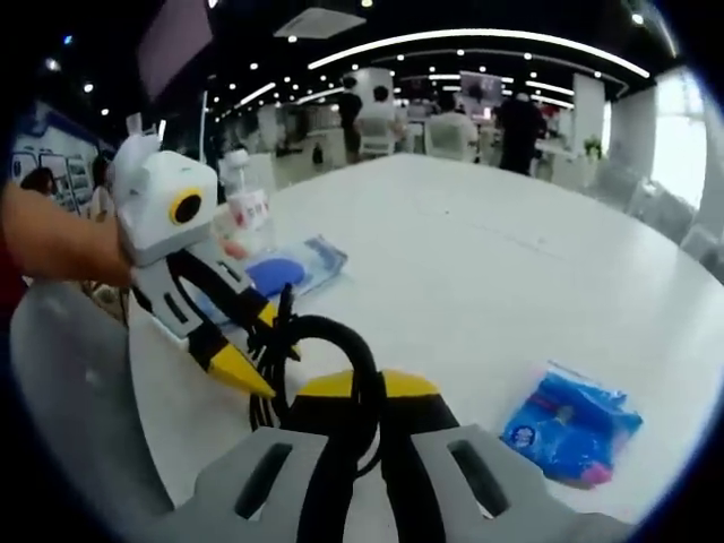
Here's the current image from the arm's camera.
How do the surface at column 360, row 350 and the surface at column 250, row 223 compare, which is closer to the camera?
the surface at column 360, row 350
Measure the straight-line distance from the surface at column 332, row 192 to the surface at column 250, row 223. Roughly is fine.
342mm
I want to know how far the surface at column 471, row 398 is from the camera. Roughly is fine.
165mm
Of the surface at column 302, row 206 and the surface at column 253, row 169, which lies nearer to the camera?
the surface at column 302, row 206
